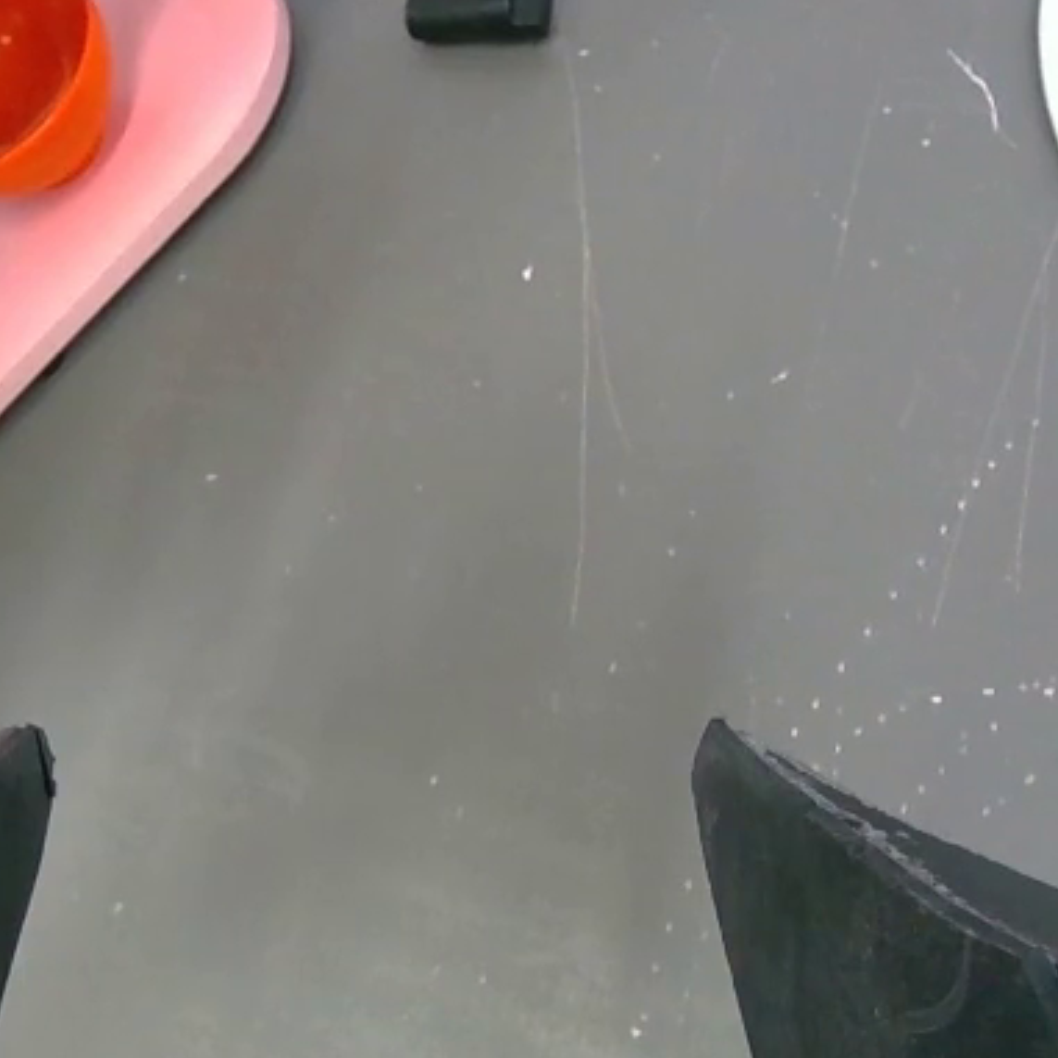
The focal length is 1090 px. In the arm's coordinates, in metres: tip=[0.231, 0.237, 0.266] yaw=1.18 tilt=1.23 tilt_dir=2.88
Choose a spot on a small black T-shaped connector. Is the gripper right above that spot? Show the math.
Small black T-shaped connector: at (476, 6)
Where the gripper would land: (634, 890)
Error right in the picture ≈ -0.036 m
Error up in the picture ≈ 0.367 m
Picture right, in the arm's axes = (cos(yaw), sin(yaw)) = (cos(1.18), sin(1.18)) = (0.381, 0.925)
Picture up, in the arm's axes = (-sin(yaw), cos(yaw)) = (-0.925, 0.381)
Move = error right · picture right + error up · picture up = -0.036 · (0.381, 0.925) + 0.367 · (-0.925, 0.381) = (-0.353, 0.107) m
New position = tip + move = (0.231, 0.237) + (-0.353, 0.107) = (-0.122, 0.344) m
Distance to move = √((-0.353)² + 0.107²) = 0.369 m
Lined up (within 0.02 m)? 0.369 ≥ 0.02, so no
